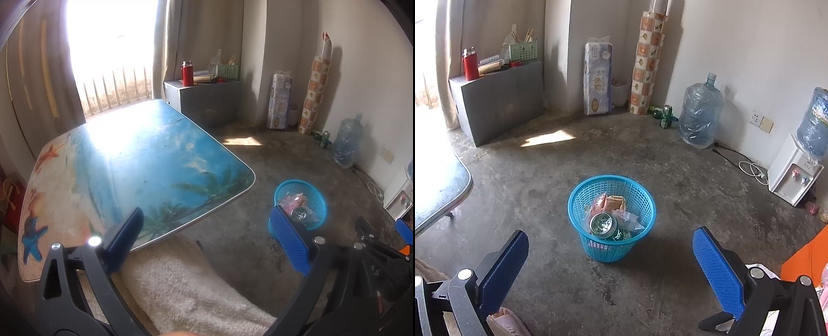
> What's the depth to the slipper at [519, 334]?
A. 92.9 centimetres
B. 150.8 centimetres
C. 57.2 centimetres
D. 35.2 centimetres
D. 35.2 centimetres
> What's the depth to pixel [547, 122]?
A. 128.2 centimetres
B. 227.9 centimetres
A. 128.2 centimetres
> What's the depth to pixel [727, 204]?
A. 55.2 centimetres
B. 91.9 centimetres
B. 91.9 centimetres
> What's the depth to pixel [726, 139]?
A. 90.6 centimetres
B. 206.9 centimetres
C. 136.9 centimetres
C. 136.9 centimetres
> What's the depth to pixel [549, 137]?
A. 176.5 centimetres
B. 115.0 centimetres
B. 115.0 centimetres
